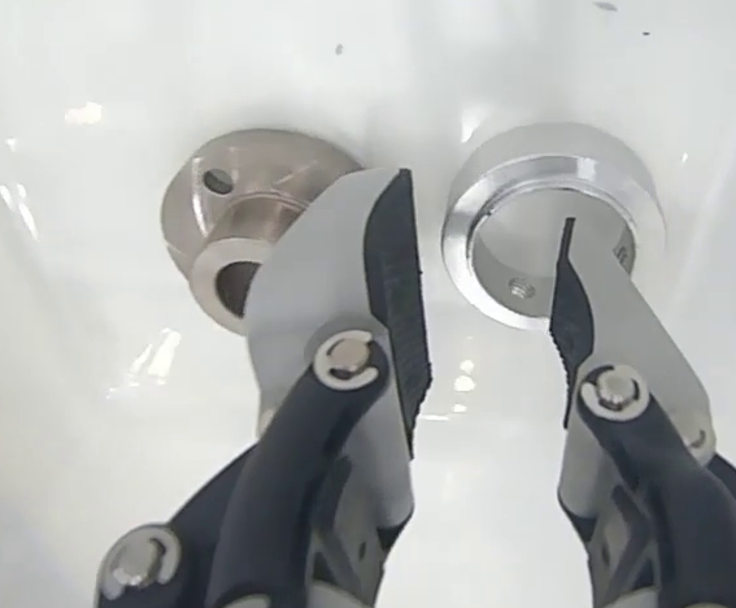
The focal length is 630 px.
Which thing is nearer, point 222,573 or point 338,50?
point 222,573

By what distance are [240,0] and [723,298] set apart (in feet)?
0.44

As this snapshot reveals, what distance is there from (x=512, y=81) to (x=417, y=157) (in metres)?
0.03

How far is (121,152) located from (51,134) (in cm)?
1.7

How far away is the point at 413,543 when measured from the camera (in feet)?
0.85

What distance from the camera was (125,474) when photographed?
0.26m

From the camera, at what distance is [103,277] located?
0.610ft

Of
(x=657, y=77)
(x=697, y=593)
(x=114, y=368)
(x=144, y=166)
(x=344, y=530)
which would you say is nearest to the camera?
(x=697, y=593)

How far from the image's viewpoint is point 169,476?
254mm

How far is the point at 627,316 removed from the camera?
10.0 cm

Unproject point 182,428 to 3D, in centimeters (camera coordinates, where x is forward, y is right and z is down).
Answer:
(23.0, -6.3, 4.2)

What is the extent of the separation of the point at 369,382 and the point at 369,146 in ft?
0.23

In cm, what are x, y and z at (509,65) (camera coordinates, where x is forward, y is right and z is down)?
(12.1, 2.8, -4.9)

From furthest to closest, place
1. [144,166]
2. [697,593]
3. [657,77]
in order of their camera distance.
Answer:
[144,166] → [657,77] → [697,593]

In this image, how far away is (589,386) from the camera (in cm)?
8.7

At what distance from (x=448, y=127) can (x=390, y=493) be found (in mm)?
78

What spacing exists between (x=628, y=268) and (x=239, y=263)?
8.5 centimetres

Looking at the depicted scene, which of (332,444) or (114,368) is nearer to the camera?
(332,444)

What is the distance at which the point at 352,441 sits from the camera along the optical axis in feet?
0.27

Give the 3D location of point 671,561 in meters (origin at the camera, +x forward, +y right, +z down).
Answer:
(0.066, 0.033, 0.029)

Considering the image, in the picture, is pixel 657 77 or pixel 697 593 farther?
pixel 657 77

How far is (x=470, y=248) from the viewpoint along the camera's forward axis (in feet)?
0.45

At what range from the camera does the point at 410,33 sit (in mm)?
121
